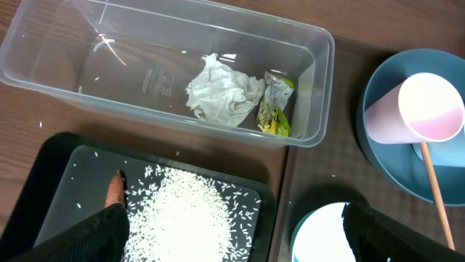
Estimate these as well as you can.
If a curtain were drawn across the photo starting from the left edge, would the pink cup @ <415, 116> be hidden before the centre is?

No.

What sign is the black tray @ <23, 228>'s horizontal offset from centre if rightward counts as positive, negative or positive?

Negative.

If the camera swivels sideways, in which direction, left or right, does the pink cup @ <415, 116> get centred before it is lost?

Right.

